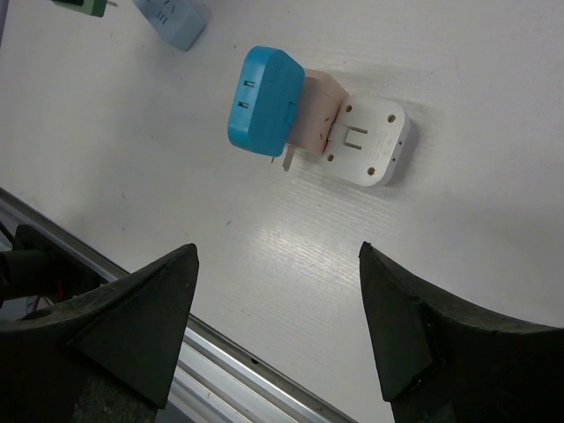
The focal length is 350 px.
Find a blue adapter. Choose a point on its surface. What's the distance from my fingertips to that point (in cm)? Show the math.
Where the fingertips would meet: pixel (276, 252), depth ~ 14.9 cm
Blue adapter: pixel (270, 79), depth ~ 20.8 cm
Ahead = object depth - fingertip depth = 20.8 - 14.9 = 5.9 cm
Right of the fingertips ~ -0.5 cm
Down from the fingertips ~ -9.6 cm
Straight-line distance = sqrt(ahead**2 + right**2 + down**2) = sqrt(5.9**2 + (-0.5)**2 + (-9.6)**2) = 11.3 cm
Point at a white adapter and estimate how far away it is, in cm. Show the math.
Pixel: (368, 132)
Opposite edges: (352, 181), (380, 99)
Apparent size = sqrt((380 - 352)**2 + (181 - 99)**2) = 87 px
Physical size ~ 6.3 cm
Depth = focal length * physical size / apparent size = 350 * 6.3 / 87 = 25.3 cm
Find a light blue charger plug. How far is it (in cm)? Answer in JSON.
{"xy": [174, 18], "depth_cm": 35.6}
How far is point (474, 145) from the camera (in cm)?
25.0
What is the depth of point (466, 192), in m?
0.252
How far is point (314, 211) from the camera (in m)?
0.308
